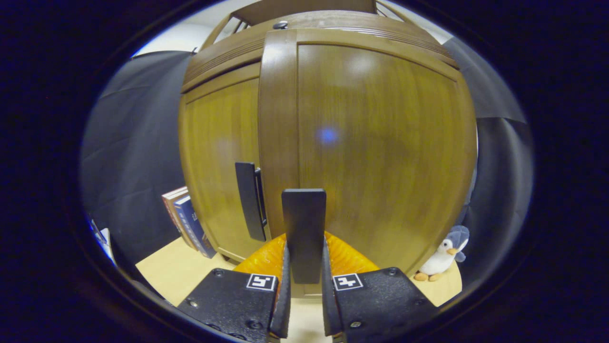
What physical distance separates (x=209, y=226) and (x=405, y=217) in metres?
0.444

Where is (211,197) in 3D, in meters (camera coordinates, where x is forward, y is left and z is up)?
(0.284, 0.207, -0.056)

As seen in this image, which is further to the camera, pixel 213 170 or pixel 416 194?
pixel 213 170

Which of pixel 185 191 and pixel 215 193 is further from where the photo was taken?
pixel 185 191

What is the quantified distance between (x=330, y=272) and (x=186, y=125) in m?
0.380

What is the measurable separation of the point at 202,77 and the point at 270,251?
372 millimetres

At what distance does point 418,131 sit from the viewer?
0.433ft

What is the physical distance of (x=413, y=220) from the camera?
0.551 feet

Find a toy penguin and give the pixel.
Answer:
(440, 257)

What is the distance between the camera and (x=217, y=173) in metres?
0.253

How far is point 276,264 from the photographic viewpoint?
9.0 centimetres

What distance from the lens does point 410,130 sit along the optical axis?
13.5 cm

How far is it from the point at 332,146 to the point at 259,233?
7.06 inches

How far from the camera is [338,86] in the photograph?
134mm

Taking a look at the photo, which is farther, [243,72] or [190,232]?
[190,232]

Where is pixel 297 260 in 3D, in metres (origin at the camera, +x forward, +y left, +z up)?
(0.119, 0.008, -0.088)

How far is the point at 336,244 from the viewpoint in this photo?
0.380ft

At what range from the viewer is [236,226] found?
0.951 feet
